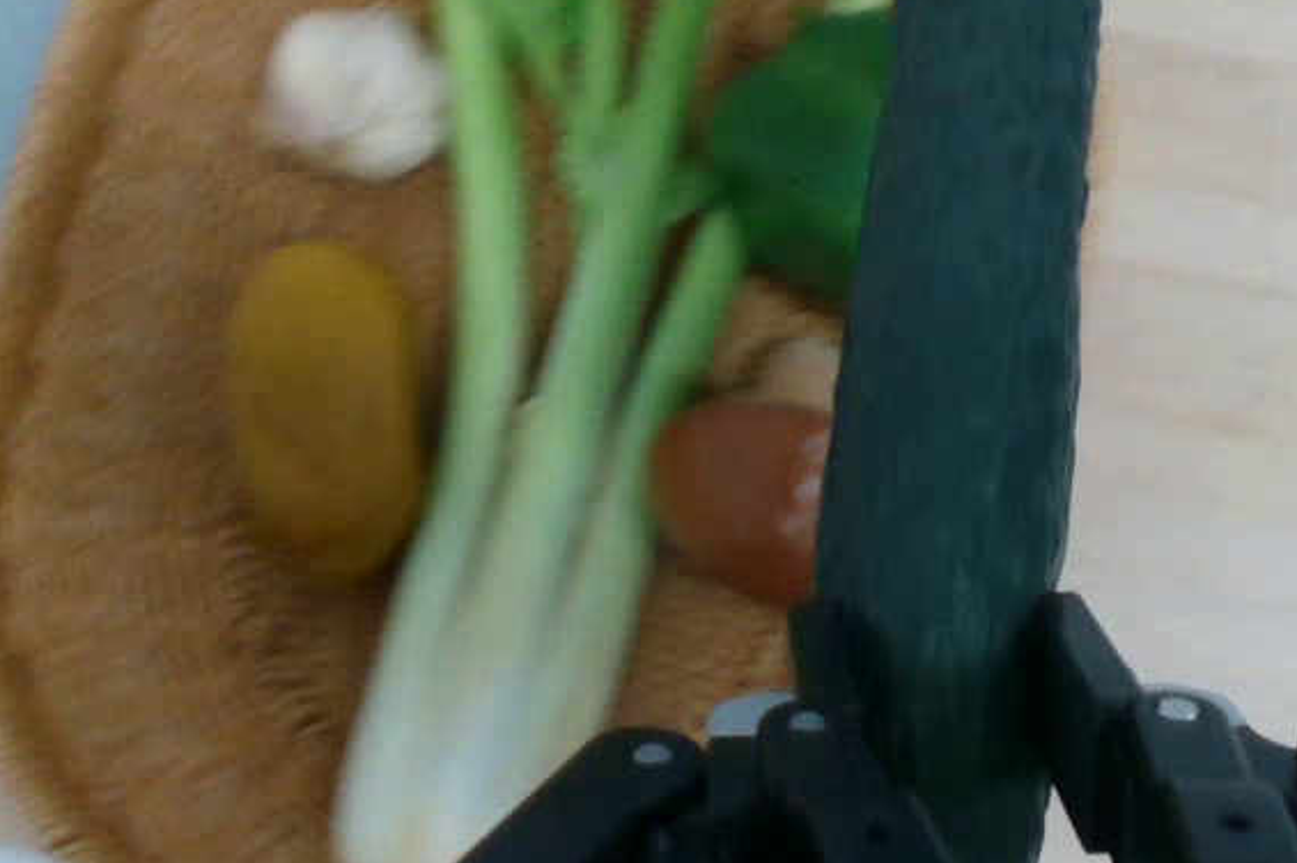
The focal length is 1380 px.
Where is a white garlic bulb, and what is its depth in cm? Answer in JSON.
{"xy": [347, 92], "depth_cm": 36.6}
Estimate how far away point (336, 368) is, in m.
0.357
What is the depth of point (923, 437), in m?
0.187
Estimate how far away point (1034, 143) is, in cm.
19.5
